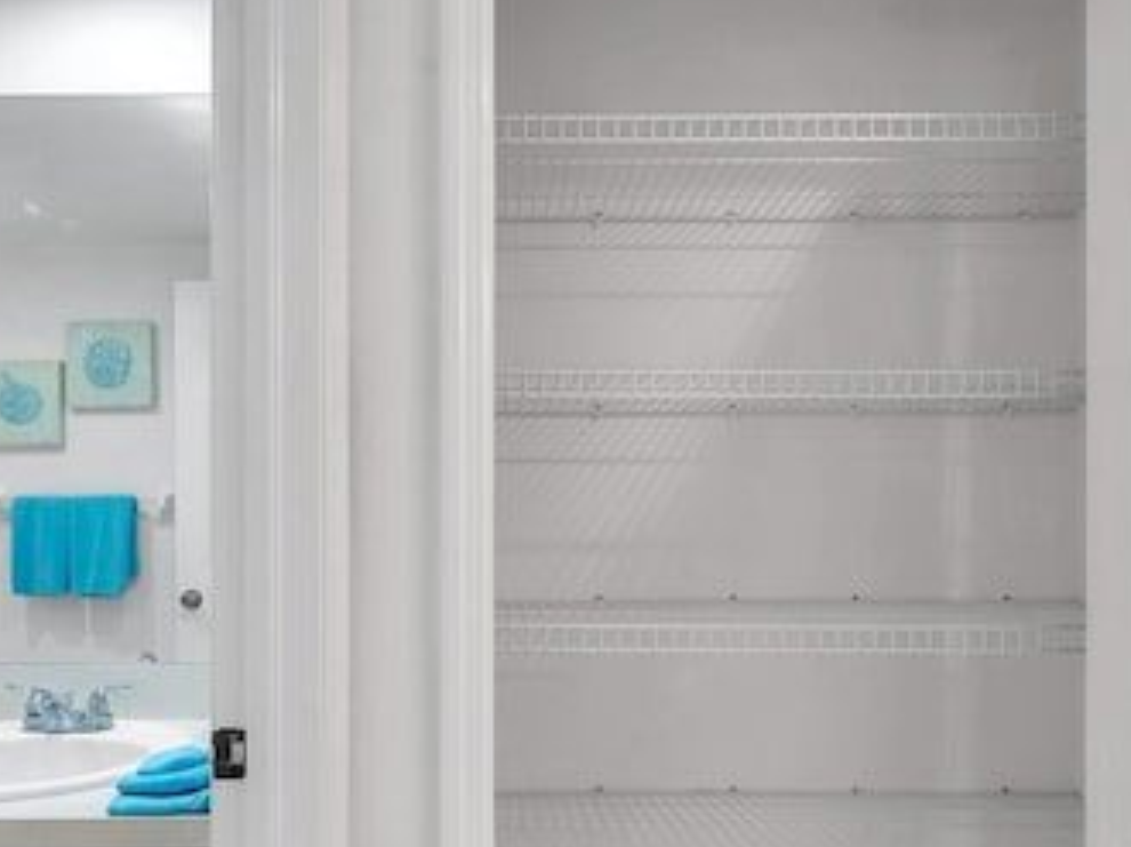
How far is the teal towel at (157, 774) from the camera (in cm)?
158.7
